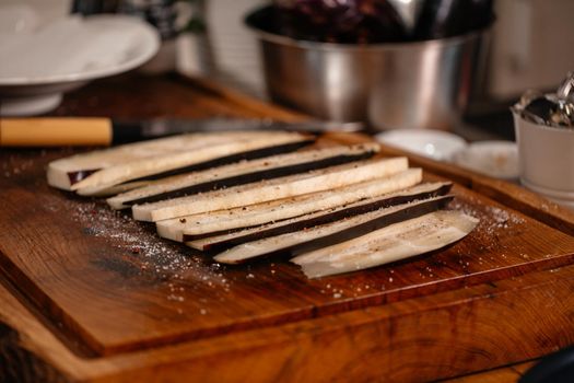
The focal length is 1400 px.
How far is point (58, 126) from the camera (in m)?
1.04
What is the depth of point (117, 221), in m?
0.90
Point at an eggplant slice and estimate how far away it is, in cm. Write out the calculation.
Position in the image: (270, 188)
Edge pixels: (135, 215), (406, 162)
Size in the image = √((406 − 135)² + (215 − 162)²) = 276 px
True size ≈ 17.7 cm
Distance from the camera = focal length × true size / size in the image = 1400 × 17.7 / 276 = 89.8 cm
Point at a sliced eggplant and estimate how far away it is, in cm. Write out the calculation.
Position in the image: (243, 174)
Edge pixels: (107, 200), (376, 146)
Size in the image = √((376 − 107)² + (200 − 146)²) = 274 px
True size ≈ 18.3 cm
Distance from the camera = focal length × true size / size in the image = 1400 × 18.3 / 274 = 93.5 cm
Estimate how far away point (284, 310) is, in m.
0.79
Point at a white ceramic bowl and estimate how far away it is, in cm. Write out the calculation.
Position in the image: (424, 142)
Edge pixels: (375, 136), (465, 147)
Size in the image = √((465 − 375)² + (147 − 136)²) = 91 px
True size ≈ 7.3 cm
Distance from the camera = focal length × true size / size in the image = 1400 × 7.3 / 91 = 112.3 cm
